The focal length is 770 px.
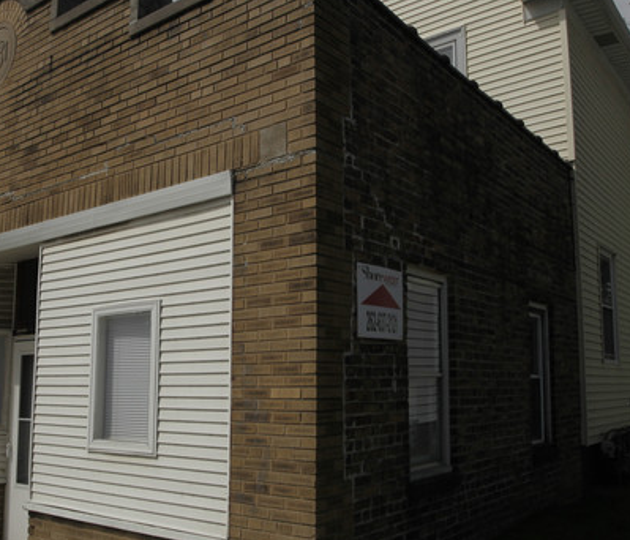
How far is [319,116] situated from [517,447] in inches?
175

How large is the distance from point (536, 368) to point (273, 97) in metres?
5.14

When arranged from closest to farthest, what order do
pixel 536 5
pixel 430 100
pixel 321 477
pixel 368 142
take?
pixel 321 477 < pixel 368 142 < pixel 430 100 < pixel 536 5

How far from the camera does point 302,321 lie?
486 centimetres

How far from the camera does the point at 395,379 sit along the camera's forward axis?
569 cm

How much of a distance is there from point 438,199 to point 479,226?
94 cm

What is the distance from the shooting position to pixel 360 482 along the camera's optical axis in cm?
516

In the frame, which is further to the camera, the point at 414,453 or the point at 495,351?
the point at 495,351

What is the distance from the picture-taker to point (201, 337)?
5392 millimetres

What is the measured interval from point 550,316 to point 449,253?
9.72 feet

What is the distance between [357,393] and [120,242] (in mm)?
2319

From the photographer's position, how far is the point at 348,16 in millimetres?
5565

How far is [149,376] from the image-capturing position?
5.81 metres

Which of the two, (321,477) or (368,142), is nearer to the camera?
(321,477)

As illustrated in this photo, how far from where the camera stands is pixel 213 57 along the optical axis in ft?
18.6

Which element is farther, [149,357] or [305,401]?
[149,357]

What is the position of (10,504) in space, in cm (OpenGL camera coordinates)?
(-325, -250, -795)

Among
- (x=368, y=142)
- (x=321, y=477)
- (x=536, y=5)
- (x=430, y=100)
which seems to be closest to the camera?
(x=321, y=477)

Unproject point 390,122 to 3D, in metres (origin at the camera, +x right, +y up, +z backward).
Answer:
(0.58, 1.14, -5.99)

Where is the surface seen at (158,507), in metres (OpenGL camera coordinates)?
(-1.13, -1.71, -5.46)

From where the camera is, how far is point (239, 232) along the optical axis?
5278 mm

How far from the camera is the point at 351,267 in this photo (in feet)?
17.3

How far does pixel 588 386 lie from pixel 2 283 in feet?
24.6
